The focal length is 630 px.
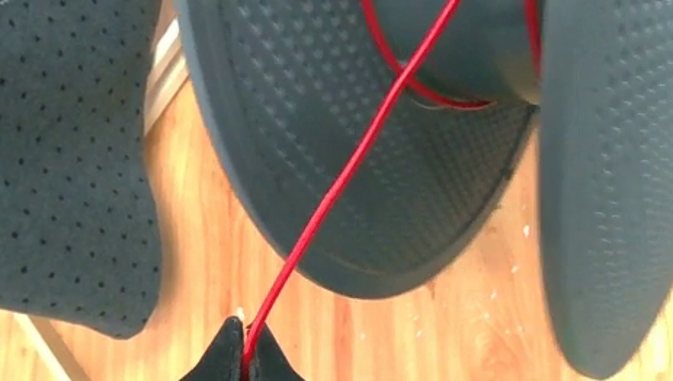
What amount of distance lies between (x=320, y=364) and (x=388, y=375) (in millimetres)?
52

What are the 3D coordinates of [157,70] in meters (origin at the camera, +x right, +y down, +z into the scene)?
(-0.159, -0.106, 0.550)

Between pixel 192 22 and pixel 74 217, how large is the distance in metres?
0.351

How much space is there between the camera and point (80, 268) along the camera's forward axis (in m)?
0.409

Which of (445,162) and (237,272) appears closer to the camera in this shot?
(445,162)

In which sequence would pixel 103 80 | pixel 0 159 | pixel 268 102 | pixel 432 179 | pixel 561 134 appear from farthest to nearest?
1. pixel 103 80
2. pixel 0 159
3. pixel 432 179
4. pixel 268 102
5. pixel 561 134

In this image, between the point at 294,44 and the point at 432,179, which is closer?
the point at 294,44

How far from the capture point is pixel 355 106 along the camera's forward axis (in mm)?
145

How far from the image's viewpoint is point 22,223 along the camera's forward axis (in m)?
0.376

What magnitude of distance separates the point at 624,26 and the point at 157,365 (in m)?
0.477

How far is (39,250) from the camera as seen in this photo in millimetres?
382

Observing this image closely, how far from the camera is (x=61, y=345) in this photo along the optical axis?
54.7cm

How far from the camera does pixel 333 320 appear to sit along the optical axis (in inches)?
18.03

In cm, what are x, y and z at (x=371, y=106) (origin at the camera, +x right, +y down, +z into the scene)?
(0.7, -1.9, 14.9)

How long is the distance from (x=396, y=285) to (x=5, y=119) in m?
0.317

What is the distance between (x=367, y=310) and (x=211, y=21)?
1.180 ft

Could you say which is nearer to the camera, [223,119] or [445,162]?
[223,119]

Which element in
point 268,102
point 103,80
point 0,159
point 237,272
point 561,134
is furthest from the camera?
point 237,272

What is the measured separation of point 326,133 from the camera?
14.0 centimetres

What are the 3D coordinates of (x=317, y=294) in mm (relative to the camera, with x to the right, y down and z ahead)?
(-15, 78, 470)

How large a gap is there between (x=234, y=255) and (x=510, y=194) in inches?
8.50

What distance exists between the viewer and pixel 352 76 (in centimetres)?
14.3

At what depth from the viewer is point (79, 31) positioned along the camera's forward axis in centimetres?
44.5
